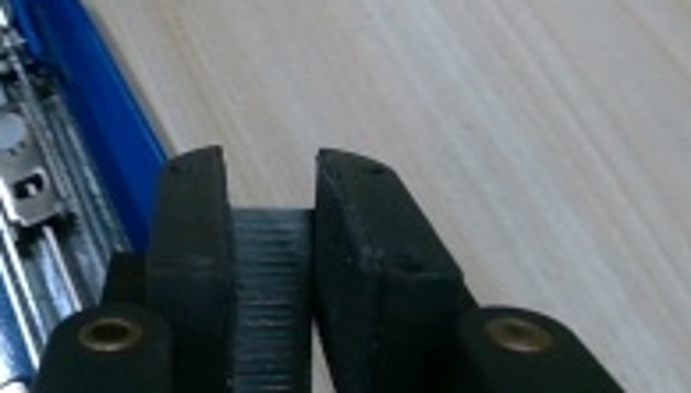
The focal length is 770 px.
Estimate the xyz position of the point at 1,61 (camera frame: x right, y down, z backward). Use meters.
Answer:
(-0.070, -0.028, -0.148)

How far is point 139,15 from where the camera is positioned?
184 mm

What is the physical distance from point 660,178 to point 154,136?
0.111 m

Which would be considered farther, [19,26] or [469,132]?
[469,132]

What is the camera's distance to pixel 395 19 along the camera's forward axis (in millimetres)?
189

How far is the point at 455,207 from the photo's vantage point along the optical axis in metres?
0.177

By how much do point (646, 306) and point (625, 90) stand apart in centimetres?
4.9

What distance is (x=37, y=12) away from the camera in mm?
169

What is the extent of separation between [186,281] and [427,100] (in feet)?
0.393

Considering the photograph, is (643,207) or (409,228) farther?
(643,207)

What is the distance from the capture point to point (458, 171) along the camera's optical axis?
17.9 cm

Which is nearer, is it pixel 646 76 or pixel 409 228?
pixel 409 228

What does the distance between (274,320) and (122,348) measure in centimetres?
3.1

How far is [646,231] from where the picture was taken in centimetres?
17.9

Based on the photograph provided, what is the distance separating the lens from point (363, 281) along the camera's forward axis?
0.078m

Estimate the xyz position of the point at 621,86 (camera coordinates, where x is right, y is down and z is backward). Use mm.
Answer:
(62, -25, -189)

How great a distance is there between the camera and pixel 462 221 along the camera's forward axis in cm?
17.6

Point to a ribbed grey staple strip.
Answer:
(271,334)
